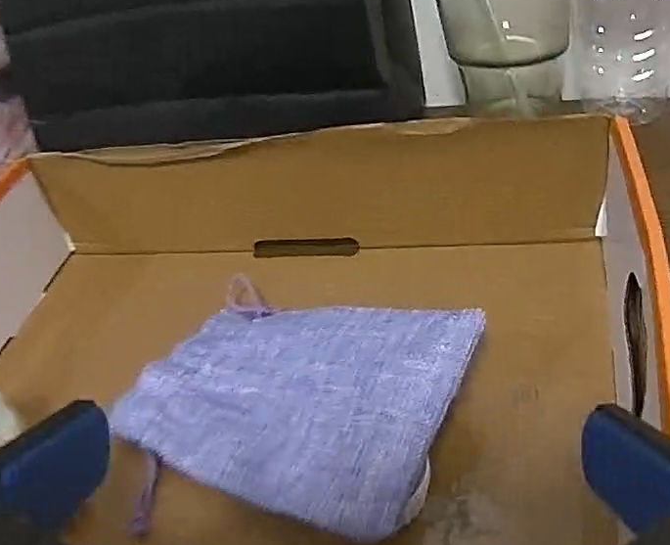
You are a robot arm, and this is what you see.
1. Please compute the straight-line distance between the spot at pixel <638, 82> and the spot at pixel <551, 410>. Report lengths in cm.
24.7 cm
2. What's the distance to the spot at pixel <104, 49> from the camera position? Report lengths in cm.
42.7 cm
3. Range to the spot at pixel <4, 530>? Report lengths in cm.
7.0 cm
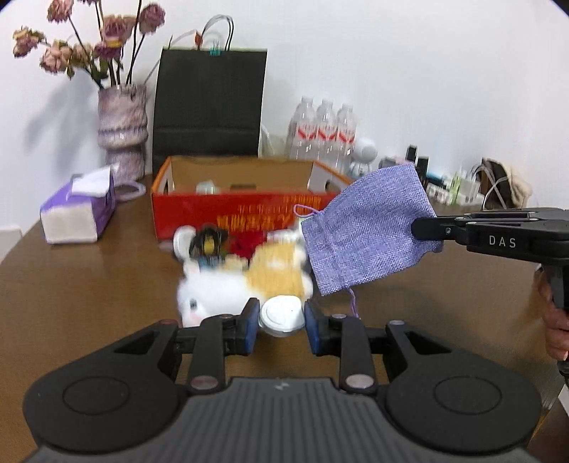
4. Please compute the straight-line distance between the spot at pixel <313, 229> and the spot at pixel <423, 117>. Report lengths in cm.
83.6 cm
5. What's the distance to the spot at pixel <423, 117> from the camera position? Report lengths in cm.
79.6 cm
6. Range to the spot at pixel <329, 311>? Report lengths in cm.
26.8 cm
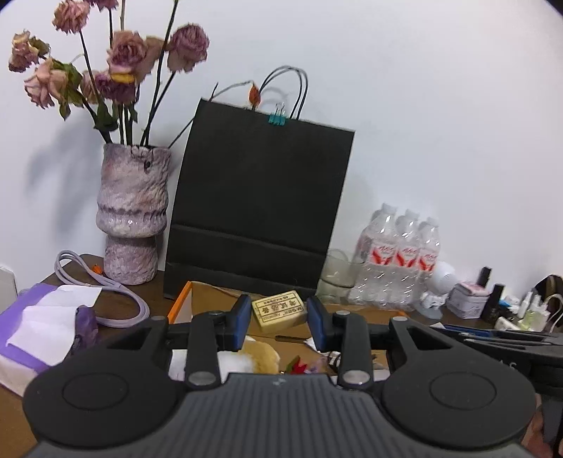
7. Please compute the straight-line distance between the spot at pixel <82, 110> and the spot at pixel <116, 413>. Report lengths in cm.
63.5 cm
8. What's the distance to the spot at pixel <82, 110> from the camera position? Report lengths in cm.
41.1 cm
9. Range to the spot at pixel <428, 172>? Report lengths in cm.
52.0 cm
